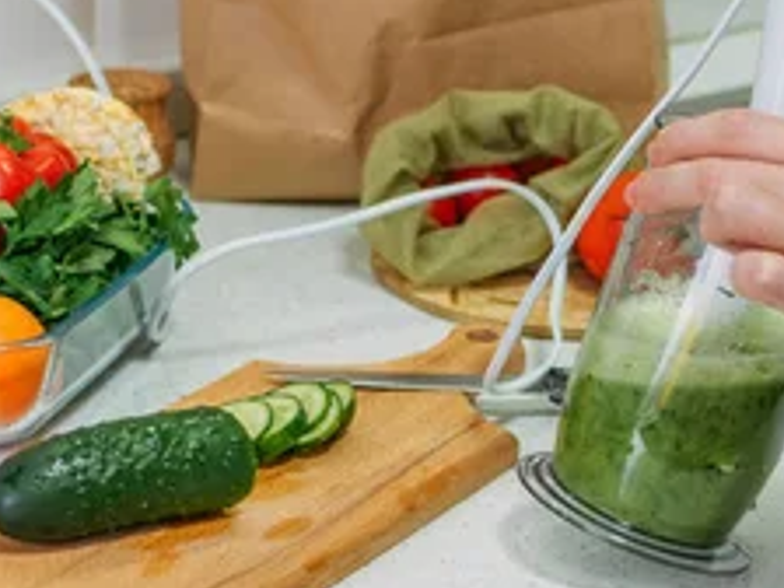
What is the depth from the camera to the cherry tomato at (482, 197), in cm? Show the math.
Edges: (453, 220), (517, 172)
Physical size across the view ≈ 4.5 cm
Apparent size = √((517 - 453)² + (220 - 172)²) = 80 px
Focal length ≈ 2710 px
Distance = focal length × physical size / apparent size = 2710 × 4.5 / 80 = 152.4 cm
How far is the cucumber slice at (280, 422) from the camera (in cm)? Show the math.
Edges: (277, 389), (268, 464)
Physical size across the view ≈ 3.4 cm
Apparent size = √((277 - 268)² + (464 - 389)²) = 76 px
Distance = focal length × physical size / apparent size = 2710 × 3.4 / 76 = 121.2 cm
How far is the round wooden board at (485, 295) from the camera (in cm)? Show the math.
Edges: (375, 280), (598, 294)
Physical size across the view ≈ 12.0 cm
Apparent size = √((598 - 375)² + (294 - 280)²) = 223 px
Distance = focal length × physical size / apparent size = 2710 × 12.0 / 223 = 145.8 cm
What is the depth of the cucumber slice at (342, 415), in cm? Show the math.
Edges: (338, 381), (341, 438)
Physical size across the view ≈ 2.7 cm
Apparent size = √((341 - 338)² + (438 - 381)²) = 57 px
Distance = focal length × physical size / apparent size = 2710 × 2.7 / 57 = 128.4 cm
